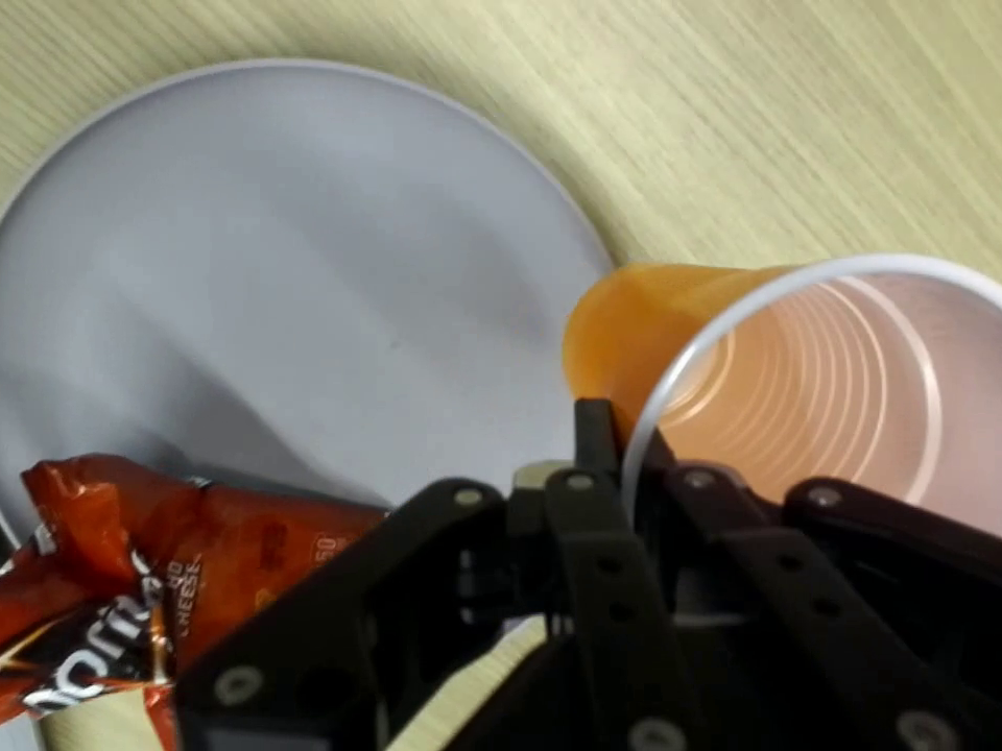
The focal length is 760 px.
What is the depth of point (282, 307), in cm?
30.0
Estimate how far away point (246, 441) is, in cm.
31.7
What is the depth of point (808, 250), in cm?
30.7
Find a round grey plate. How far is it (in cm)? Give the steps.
Pixel: (286, 267)
Endpoints: (259, 62), (298, 486)
Size in pixels = √((298 - 259)² + (486 - 62)²) = 426 px
Physical size ≈ 16.8 cm
Distance = focal length · physical size / size in pixels = 760 · 16.8 / 426 = 30.0 cm
